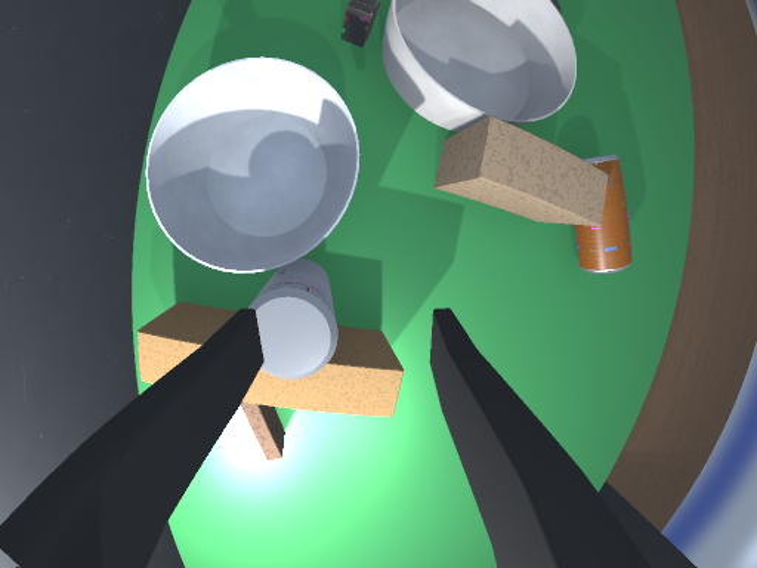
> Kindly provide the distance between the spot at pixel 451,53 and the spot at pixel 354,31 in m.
0.10 meters.
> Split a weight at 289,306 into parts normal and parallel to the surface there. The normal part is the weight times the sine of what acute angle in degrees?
90 degrees.
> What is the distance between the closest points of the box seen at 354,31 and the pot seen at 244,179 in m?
0.08 meters.
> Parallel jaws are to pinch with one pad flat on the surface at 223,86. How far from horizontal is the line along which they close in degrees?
6 degrees.
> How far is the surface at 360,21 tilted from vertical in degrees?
0 degrees.
